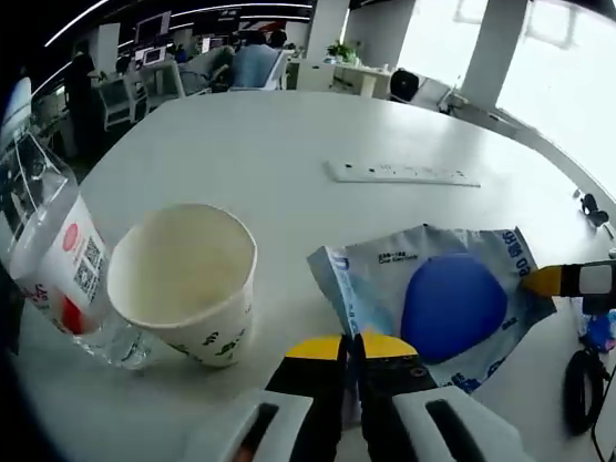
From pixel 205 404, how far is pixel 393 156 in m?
0.410

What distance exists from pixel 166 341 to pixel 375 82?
12.863 ft

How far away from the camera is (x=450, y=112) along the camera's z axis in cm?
221.9

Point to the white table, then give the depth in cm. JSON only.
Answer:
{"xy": [299, 140], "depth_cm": 37.6}

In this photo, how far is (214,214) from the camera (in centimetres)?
11.0

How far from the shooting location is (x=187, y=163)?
302 millimetres

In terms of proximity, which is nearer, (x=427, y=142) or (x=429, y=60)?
(x=427, y=142)

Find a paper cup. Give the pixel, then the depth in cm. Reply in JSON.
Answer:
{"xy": [183, 278], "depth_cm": 12.6}

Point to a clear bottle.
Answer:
[61,267]

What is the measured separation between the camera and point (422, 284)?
5.61 inches

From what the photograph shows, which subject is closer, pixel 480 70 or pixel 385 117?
pixel 385 117

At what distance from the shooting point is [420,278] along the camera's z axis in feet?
0.476

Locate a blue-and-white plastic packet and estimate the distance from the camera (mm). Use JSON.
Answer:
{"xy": [378, 291], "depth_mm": 137}

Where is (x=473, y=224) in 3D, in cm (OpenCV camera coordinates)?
(21.9, -1.0, 25.7)

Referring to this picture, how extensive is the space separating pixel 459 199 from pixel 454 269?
200 millimetres

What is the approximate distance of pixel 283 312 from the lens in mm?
161

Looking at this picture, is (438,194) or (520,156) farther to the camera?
(520,156)

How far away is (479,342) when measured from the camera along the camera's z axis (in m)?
0.122

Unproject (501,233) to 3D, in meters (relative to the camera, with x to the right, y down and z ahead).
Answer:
(0.184, 0.001, 0.170)

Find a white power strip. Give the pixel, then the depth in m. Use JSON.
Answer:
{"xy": [401, 172], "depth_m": 0.328}

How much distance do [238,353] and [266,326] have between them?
0.109ft

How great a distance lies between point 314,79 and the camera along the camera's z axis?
97.34 inches
